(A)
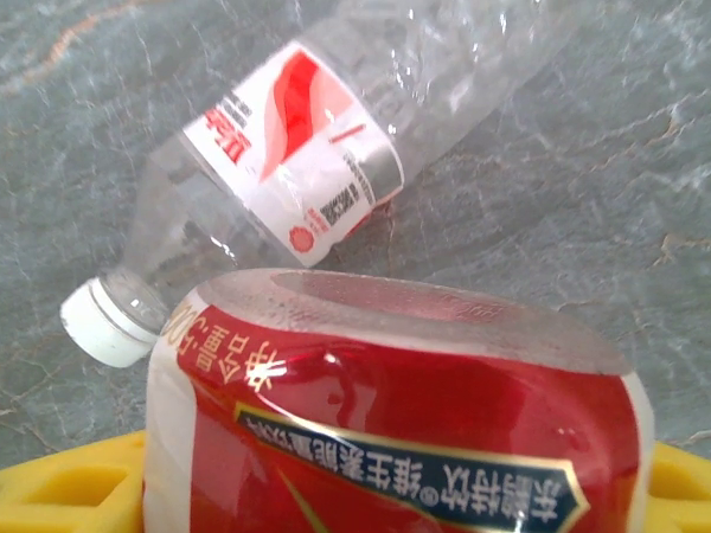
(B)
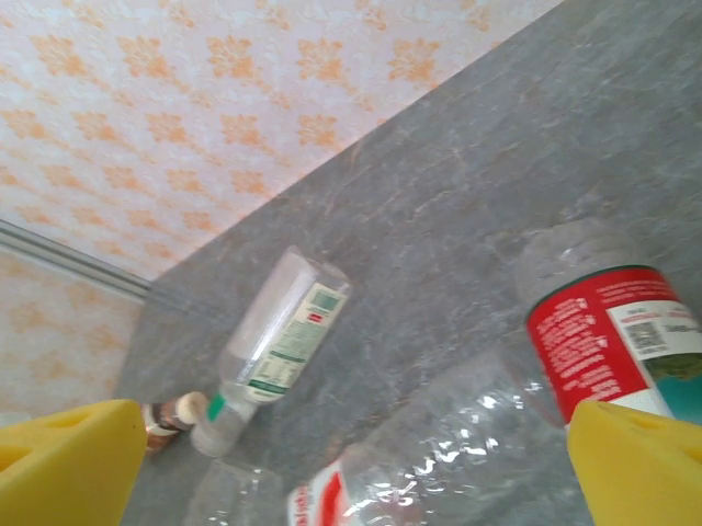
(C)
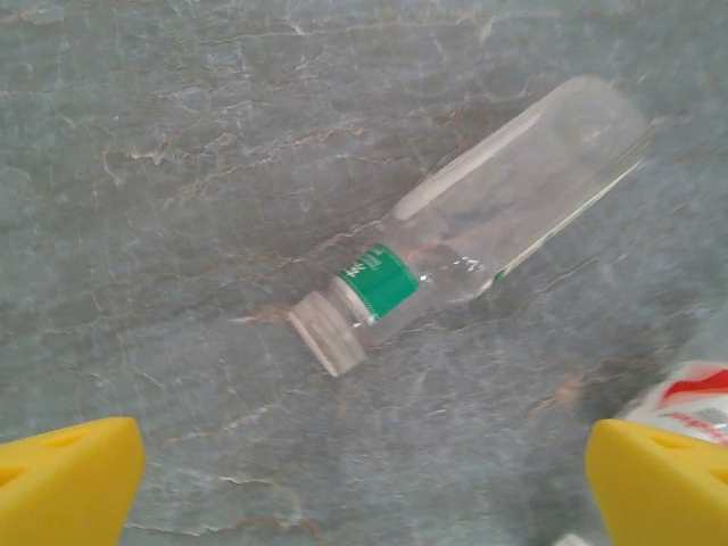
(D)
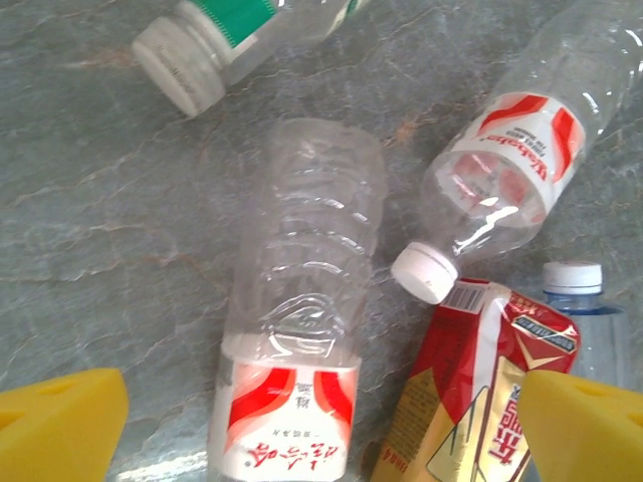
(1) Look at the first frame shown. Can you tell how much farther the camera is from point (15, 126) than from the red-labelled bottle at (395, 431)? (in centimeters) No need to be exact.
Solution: My estimate is 18 cm.
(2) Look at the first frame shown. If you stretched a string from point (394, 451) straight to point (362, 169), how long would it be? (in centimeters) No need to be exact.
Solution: 11 cm
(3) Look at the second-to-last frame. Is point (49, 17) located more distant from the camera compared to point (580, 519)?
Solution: Yes
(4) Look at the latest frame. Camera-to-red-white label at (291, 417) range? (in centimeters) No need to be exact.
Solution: Maybe 16 cm.
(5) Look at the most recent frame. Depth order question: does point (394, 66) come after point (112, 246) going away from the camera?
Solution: Yes
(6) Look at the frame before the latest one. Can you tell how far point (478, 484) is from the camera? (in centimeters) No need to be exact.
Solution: Looks like 22 cm.
